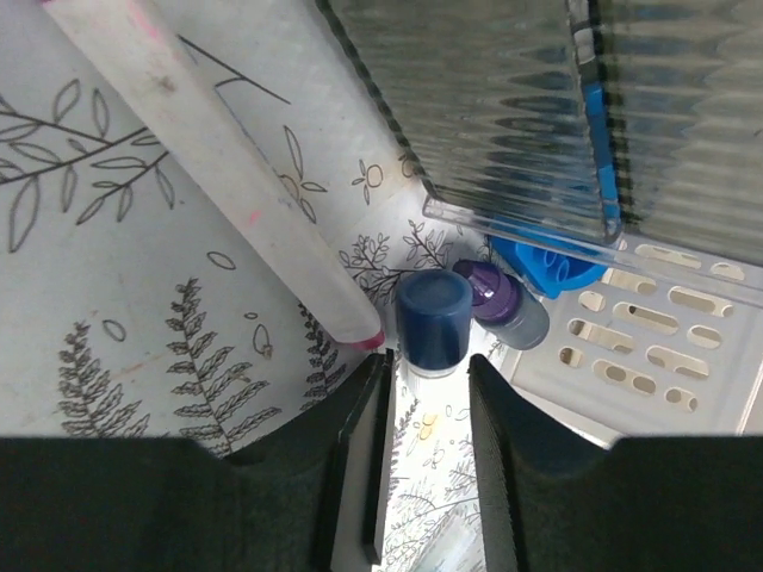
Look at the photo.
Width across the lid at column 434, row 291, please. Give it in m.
0.020 metres
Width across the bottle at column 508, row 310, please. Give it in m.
0.020 metres
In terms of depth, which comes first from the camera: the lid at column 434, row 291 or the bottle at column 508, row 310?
the lid
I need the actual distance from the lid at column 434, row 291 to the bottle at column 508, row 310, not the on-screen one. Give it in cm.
4.0 centimetres
